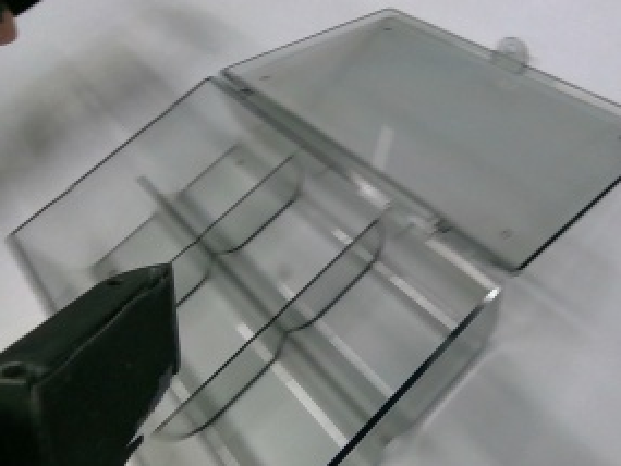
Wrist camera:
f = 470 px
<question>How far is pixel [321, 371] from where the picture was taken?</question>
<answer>It's roughly 7.6 in from the lens.</answer>
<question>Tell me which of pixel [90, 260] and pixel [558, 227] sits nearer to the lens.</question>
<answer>Pixel [558, 227], I think.</answer>
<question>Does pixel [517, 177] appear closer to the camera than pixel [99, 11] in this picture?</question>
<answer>yes</answer>
